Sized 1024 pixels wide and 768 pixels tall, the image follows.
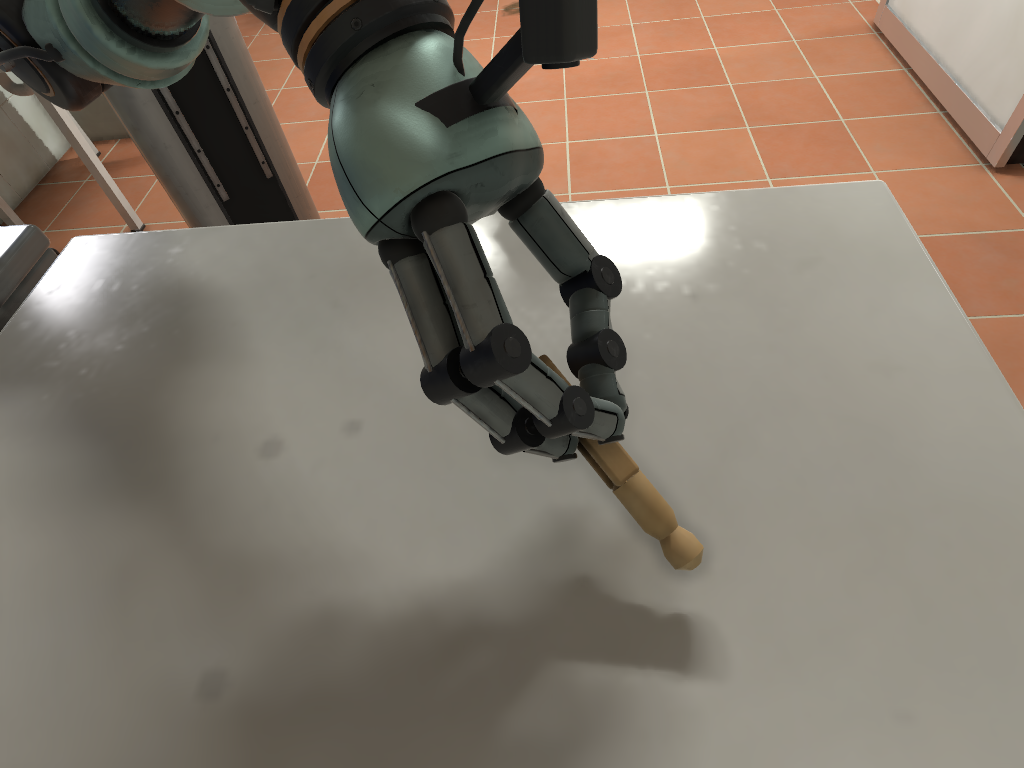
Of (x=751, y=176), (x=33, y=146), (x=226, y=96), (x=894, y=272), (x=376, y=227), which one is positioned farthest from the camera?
(x=33, y=146)

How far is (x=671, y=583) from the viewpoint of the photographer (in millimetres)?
248

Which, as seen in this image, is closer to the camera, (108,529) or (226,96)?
(108,529)

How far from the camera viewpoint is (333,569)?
267 mm

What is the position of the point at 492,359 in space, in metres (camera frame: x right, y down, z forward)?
(-0.006, -0.008, 0.187)

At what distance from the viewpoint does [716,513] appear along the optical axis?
26.4 cm

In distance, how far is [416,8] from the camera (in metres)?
0.196

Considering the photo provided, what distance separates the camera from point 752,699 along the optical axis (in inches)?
8.62

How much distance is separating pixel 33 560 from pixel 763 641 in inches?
13.22

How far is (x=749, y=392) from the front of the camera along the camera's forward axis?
0.992 ft

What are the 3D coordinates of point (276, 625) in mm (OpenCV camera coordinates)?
(-102, 104, 254)

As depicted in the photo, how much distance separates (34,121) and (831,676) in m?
2.993

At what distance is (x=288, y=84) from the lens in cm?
253.3

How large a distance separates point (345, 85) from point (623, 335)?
19.6cm

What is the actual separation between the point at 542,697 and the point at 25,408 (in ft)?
1.118

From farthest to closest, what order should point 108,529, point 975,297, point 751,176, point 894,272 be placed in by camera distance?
point 751,176, point 975,297, point 894,272, point 108,529

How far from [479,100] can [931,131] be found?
2.227m

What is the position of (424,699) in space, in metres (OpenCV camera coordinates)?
(-0.034, 0.123, 0.230)

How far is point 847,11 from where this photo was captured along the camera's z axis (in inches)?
94.67

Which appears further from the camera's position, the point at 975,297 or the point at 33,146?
the point at 33,146

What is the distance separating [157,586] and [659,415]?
252mm

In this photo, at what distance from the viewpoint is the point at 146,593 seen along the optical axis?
0.884 ft

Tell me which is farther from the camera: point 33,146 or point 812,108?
point 33,146
